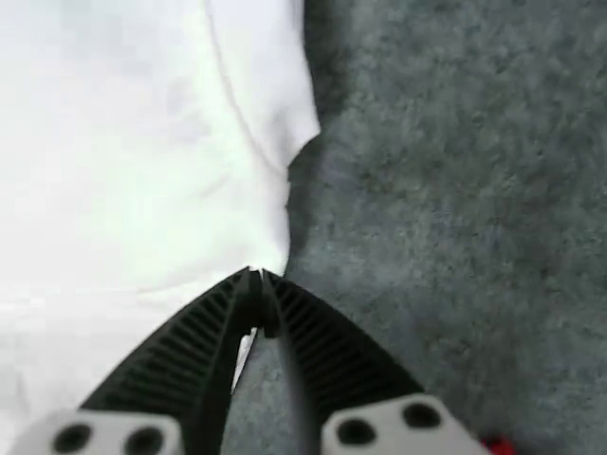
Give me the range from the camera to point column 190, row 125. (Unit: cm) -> 12.9
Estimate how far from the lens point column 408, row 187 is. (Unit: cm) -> 13.7
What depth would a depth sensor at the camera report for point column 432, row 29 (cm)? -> 11.6
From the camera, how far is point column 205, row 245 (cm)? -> 14.8
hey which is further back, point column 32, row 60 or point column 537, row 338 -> point column 537, row 338
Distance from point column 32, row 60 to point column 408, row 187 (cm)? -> 11.8
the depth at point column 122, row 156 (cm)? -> 13.5
